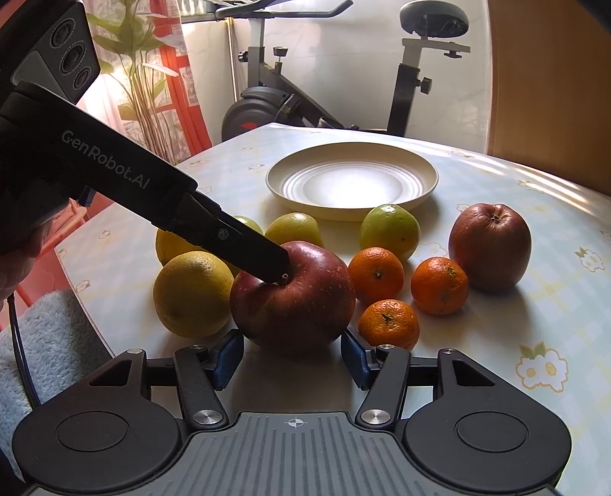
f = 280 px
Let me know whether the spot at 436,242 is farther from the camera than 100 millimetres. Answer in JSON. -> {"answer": true}
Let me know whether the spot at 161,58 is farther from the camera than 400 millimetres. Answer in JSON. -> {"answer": true}
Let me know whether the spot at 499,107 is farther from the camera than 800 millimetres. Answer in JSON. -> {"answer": false}
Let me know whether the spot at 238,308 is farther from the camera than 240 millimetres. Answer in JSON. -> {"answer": false}
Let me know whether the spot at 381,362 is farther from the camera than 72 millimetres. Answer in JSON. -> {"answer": true}
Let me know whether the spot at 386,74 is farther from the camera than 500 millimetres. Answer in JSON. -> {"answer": true}
